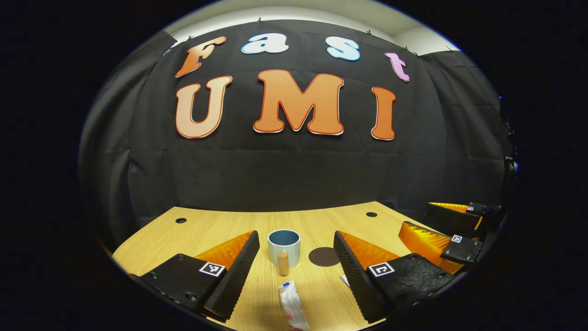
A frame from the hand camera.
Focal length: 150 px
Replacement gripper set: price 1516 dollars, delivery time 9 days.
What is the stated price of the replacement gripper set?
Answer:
1516 dollars
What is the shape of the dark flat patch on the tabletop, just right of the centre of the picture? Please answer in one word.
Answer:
Round
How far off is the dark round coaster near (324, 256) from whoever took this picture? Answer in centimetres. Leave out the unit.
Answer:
34.4
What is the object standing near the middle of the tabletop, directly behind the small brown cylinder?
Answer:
It is a light blue cup.
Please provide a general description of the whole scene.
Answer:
A light wooden table stands before a black fabric backdrop bearing colourful letters that read "Fast UMI". On the table are a pale blue cup, a small brown cylinder and a white packet. Black and orange gripper fingers extend into view from the lower part of the picture.
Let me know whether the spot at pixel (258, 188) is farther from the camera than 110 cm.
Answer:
no
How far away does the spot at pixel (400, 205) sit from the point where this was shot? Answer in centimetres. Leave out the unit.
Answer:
69.0
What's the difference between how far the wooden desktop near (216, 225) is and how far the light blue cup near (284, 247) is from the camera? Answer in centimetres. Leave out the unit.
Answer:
19.5
